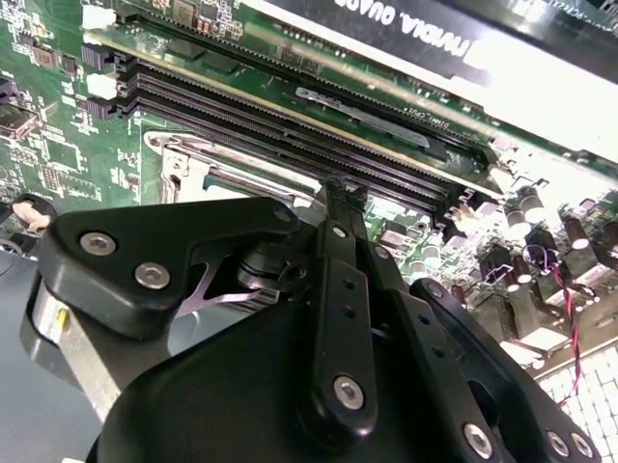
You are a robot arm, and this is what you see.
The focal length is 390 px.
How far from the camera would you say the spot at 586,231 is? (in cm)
approximately 16.5 cm
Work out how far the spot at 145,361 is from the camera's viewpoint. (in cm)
approximately 6.8 cm
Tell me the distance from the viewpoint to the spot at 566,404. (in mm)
approximately 172 mm
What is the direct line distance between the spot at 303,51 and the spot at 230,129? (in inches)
approximately 1.7 in
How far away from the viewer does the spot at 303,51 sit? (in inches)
approximately 5.2 in
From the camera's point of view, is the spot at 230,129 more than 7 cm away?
yes
